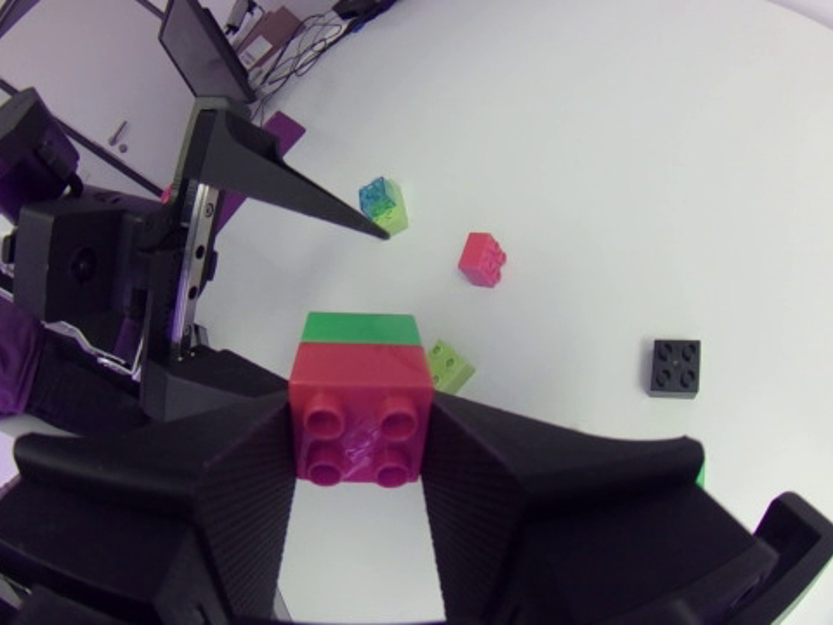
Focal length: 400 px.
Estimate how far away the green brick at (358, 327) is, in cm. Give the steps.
Physical size ~ 3.2 cm
Edge pixels: (304, 327), (417, 329)
Size in the image = sqrt((417 - 304)**2 + (329 - 327)**2) = 113 px
Depth = focal length * physical size / size in the image = 400 * 3.2 / 113 = 11.3 cm
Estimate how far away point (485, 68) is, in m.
0.436
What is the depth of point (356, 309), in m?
0.386
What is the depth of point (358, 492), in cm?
28.9
